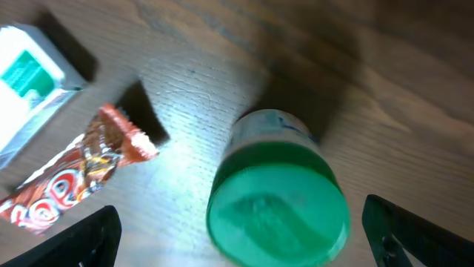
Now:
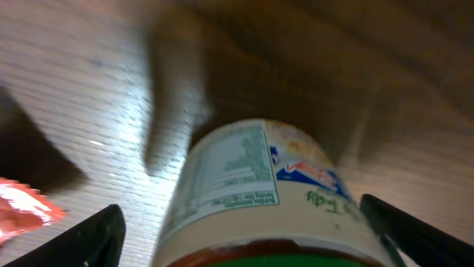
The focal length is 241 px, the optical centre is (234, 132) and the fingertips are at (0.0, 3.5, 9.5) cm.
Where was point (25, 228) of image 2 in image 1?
[135, 160]
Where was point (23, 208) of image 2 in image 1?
[137, 147]
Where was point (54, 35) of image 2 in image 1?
[174, 56]
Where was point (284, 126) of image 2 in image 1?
[287, 113]
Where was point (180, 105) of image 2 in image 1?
[237, 101]
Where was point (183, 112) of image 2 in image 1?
[239, 104]
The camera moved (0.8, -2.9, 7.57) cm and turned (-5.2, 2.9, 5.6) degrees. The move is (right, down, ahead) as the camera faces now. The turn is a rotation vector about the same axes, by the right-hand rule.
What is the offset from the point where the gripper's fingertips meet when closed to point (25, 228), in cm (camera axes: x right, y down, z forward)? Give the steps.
Match in image 1: (135, 160)
Lens distortion: small
Corrected for the turn = (135, 160) rotated by (5.2, -2.9, -5.6) degrees = (124, 149)
Disparity in x = 124 − 25 = 99 px
Pixels from centre = 124 − 234 = -110 px
Depth = (focal length × move right − pixels from centre × move ahead) / disparity = (241 × 0.8 − (-110) × 7.57) / 99 = (192.8 − (-832.7)) / 99 = 1025.5 / 99 = 10.4 cm
Right of the camera = (x − centre x) × depth / focal length = (25 − 234) × 10.4 / 241 = -9.0 cm
Down from the camera = (y − centre y) × depth / focal length = (228 − 132) × 10.4 / 241 = 4.1 cm
From the fingertips = (right, down, depth) − fingertips = (-9.0, 4.1, 10.4) − (0.0, 3.5, 9.5) = (-9.0, 0.6, 0.9) cm
Between the fingers? no
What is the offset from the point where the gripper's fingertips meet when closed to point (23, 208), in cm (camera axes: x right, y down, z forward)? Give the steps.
Match in image 1: (137, 147)
Lens distortion: small
Corrected for the turn = (137, 147) rotated by (5.2, -2.9, -5.6) degrees = (124, 135)
Disparity in x = 124 − 23 = 101 px
Pixels from centre = 124 − 234 = -110 px
Depth = (focal length × move right − pixels from centre × move ahead) / disparity = (241 × 0.8 − (-110) × 7.57) / 101 = (192.8 − (-832.7)) / 101 = 1025.5 / 101 = 10.2 cm
Right of the camera ≈ -9.1 cm
Down from the camera ≈ 3.3 cm
From the fingertips = (right, down, depth) − fingertips = (-9.1, 3.3, 10.2) − (0.0, 3.5, 9.5) = (-9.1, -0.2, 0.7) cm
Between the fingers? no
